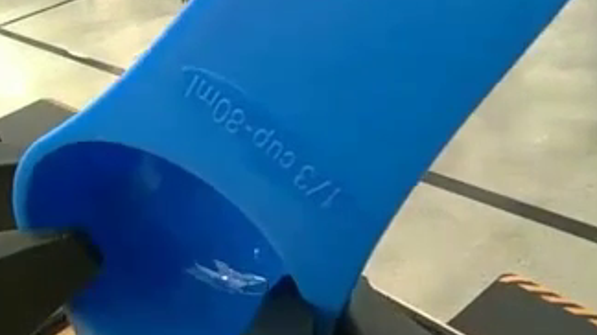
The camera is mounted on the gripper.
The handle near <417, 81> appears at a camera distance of 0.093 m.
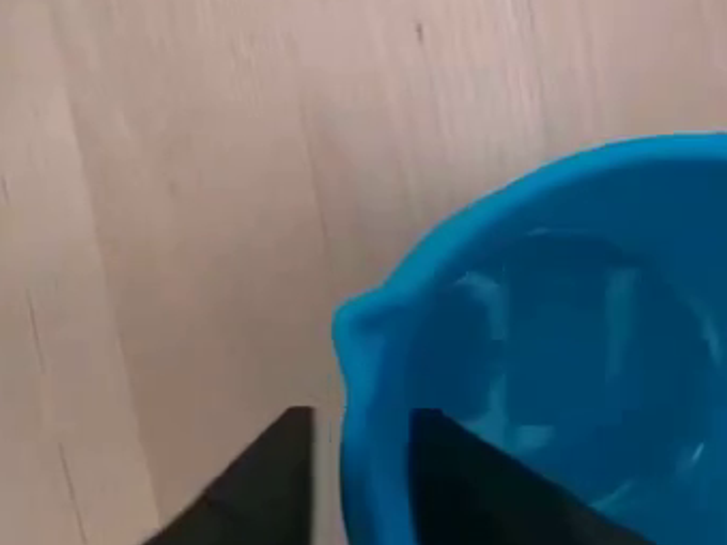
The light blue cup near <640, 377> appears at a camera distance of 0.133 m.
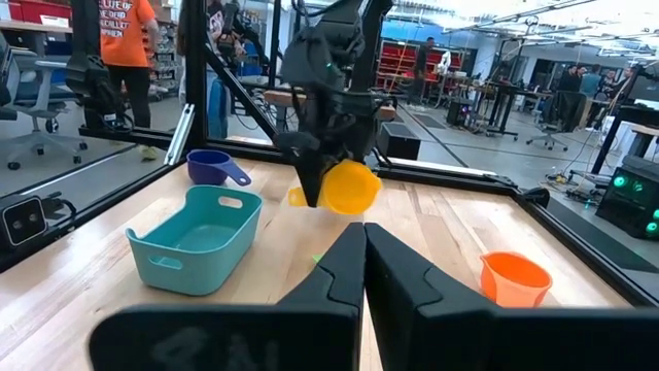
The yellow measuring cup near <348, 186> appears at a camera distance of 0.490 m.
